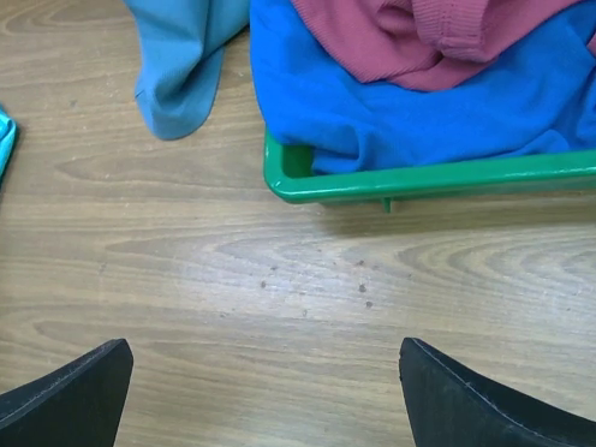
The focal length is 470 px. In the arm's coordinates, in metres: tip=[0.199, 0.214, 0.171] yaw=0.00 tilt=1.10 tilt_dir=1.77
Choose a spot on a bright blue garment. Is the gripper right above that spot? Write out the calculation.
Bright blue garment: at (547, 100)
Going straight down, the gripper lands at: (364, 366)
Gap right in the picture ≈ 0.111 m
Gap up in the picture ≈ 0.134 m
Picture right, in the arm's axes = (cos(yaw), sin(yaw)) = (cos(0.00), sin(0.00)) = (1.000, 0.000)
Picture up, in the arm's axes = (-sin(yaw), cos(yaw)) = (0.000, 1.000)
Move = gap right × picture right + gap up × picture up = 0.111 × (1.000, 0.000) + 0.134 × (0.000, 1.000) = (0.111, 0.134) m
Target = tip + move = (0.199, 0.214) + (0.111, 0.134) = (0.310, 0.348) m
Length of the move = √(0.111² + 0.134²) = 0.174 m
Lined up (within 0.02 m)? 0.174 ≥ 0.02, so no
